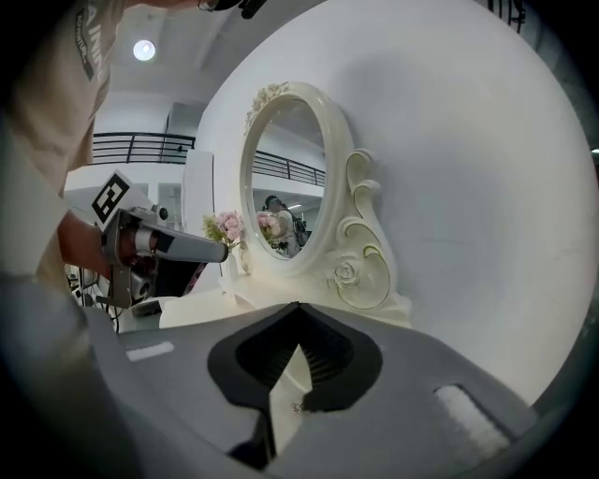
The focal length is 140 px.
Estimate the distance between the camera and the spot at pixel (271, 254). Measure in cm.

52.0

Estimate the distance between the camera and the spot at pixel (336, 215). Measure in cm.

27.6

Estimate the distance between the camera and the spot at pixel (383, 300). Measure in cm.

22.5

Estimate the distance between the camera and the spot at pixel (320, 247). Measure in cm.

31.1

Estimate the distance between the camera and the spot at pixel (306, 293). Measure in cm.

37.5

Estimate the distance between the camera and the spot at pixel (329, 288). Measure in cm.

31.7

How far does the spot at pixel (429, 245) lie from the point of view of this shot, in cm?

19.1

